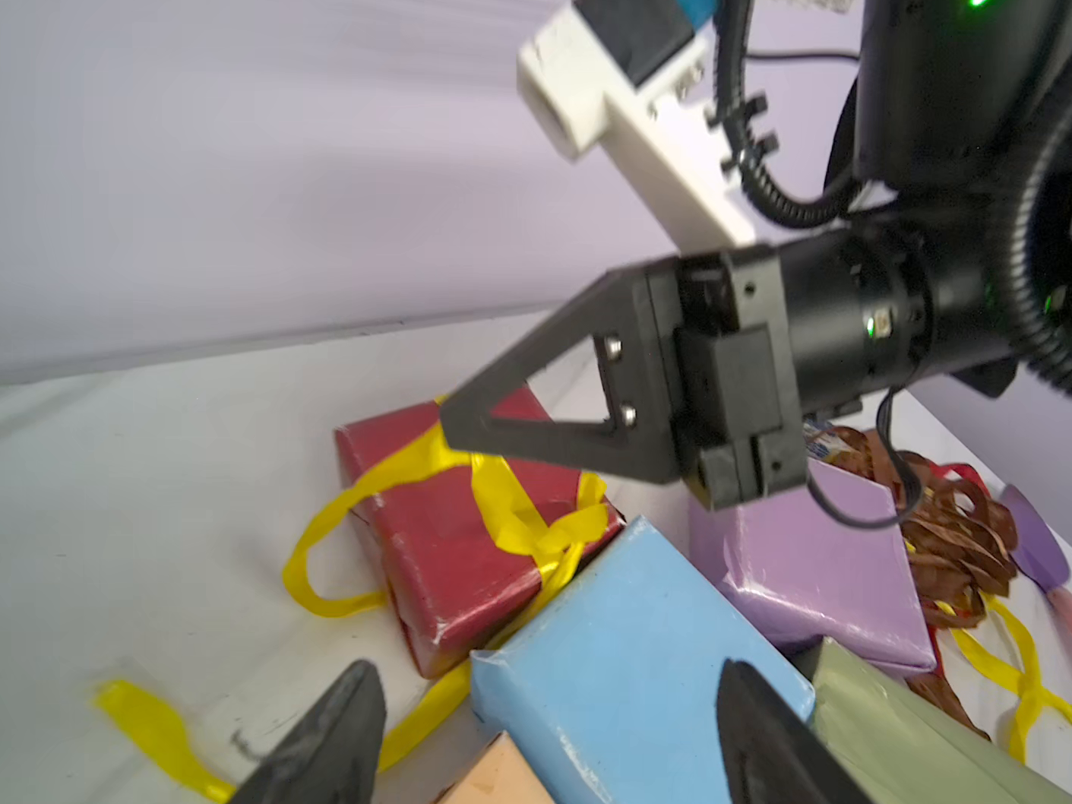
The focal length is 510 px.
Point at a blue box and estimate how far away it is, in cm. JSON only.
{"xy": [631, 662], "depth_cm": 26.5}
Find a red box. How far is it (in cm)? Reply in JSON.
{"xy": [458, 558], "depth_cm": 28.0}
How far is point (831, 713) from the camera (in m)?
0.29
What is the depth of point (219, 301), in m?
0.42
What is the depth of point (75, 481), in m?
0.32
